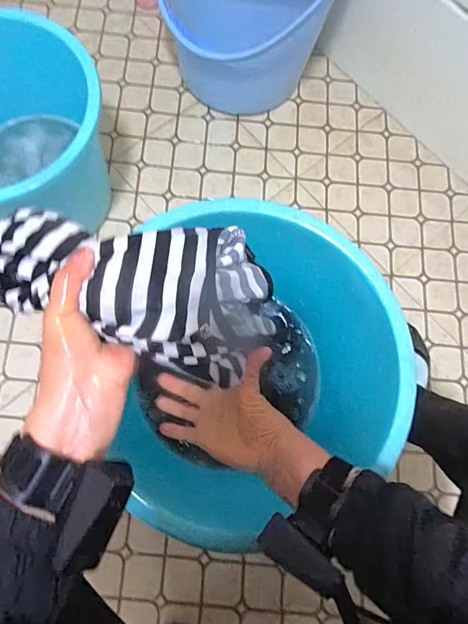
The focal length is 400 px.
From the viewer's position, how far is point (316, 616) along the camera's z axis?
0.734m

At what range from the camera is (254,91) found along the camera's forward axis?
919 mm

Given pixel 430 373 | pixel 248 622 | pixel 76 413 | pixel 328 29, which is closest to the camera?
pixel 76 413

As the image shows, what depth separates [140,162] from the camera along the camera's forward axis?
907mm

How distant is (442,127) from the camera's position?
91.9 centimetres

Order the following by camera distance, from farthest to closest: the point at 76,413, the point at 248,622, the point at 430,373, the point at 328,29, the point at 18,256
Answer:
the point at 328,29 → the point at 430,373 → the point at 248,622 → the point at 18,256 → the point at 76,413

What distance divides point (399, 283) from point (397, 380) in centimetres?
47.4

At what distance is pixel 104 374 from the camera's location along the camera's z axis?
0.295m

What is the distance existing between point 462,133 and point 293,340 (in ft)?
1.979

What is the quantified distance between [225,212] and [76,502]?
366 millimetres

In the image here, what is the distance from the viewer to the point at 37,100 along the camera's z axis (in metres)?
0.747

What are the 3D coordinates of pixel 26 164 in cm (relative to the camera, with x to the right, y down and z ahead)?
(-41.8, -29.8, 77.8)

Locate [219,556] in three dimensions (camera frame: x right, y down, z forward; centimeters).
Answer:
(-2.8, 44.0, 74.6)

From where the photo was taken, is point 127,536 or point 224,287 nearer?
point 224,287

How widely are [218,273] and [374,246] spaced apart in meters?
0.667

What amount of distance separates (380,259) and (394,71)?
1.400 feet

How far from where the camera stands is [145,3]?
0.997 meters

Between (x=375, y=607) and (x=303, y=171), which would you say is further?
(x=303, y=171)

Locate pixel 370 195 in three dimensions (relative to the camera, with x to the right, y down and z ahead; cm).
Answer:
(30.6, -26.5, 92.7)

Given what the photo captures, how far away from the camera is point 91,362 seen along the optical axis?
29.4 centimetres

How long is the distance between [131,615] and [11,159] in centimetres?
87.8

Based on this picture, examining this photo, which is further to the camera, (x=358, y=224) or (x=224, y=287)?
(x=358, y=224)

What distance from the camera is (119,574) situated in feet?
2.372
